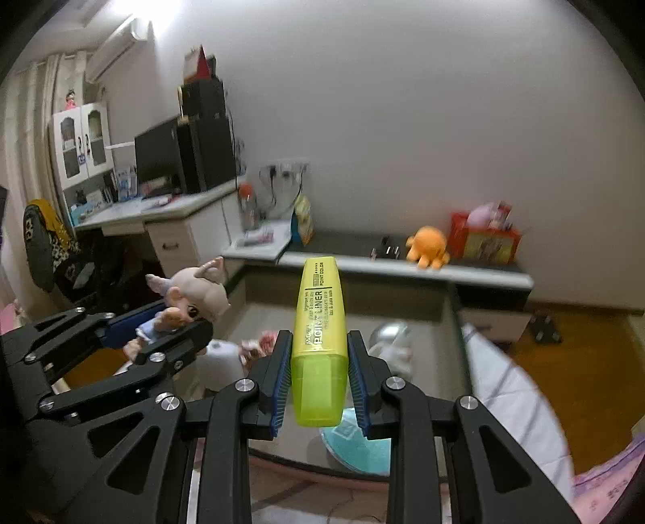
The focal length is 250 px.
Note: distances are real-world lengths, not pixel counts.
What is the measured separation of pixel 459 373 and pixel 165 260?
1.220 metres

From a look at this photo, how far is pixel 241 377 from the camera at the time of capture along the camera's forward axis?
0.210 meters

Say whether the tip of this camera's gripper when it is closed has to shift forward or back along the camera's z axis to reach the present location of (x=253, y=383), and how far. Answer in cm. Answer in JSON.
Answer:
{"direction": "back", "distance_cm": 5.3}

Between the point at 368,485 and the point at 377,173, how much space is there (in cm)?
118.8

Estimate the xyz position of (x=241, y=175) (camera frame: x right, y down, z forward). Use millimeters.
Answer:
(-421, -564, 1258)

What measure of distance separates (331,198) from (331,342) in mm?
1203

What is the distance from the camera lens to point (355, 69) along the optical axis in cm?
83.3

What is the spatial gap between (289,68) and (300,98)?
182 millimetres

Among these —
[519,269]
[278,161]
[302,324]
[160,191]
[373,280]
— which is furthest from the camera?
[160,191]

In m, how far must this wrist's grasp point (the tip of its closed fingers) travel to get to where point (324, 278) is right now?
0.037

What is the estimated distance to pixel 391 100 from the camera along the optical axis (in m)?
0.881

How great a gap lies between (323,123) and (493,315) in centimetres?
116.8

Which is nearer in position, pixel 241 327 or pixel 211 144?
pixel 241 327

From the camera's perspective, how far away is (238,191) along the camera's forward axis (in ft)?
3.904

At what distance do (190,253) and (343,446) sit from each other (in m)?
1.021

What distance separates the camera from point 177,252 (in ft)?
3.227

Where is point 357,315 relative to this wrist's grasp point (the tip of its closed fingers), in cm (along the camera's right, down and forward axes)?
(4.9, 1.2, 17.9)

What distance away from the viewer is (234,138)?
1.154 meters

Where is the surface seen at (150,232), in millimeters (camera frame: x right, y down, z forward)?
(-777, -207, 961)

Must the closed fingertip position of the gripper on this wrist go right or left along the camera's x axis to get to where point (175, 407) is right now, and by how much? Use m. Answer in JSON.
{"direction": "left", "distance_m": 0.046}

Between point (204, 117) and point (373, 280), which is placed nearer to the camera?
point (373, 280)

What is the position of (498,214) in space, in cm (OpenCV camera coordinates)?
(89.3, -30.6, 95.9)

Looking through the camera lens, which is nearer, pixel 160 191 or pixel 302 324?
pixel 302 324

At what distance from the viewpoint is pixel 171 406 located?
0.198ft

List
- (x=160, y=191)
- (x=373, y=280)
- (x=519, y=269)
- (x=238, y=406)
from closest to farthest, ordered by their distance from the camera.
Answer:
(x=238, y=406), (x=373, y=280), (x=519, y=269), (x=160, y=191)

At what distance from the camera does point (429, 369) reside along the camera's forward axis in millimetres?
228

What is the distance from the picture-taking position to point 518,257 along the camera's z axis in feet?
3.527
